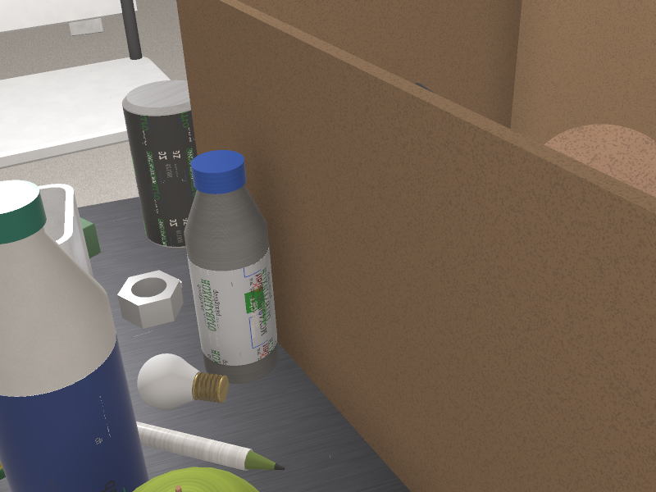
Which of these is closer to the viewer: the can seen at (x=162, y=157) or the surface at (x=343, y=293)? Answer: surface at (x=343, y=293)
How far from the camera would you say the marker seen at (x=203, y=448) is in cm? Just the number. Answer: 43.7
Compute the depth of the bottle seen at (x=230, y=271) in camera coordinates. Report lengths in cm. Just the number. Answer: 45.3
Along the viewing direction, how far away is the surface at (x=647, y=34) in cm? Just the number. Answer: 55.1
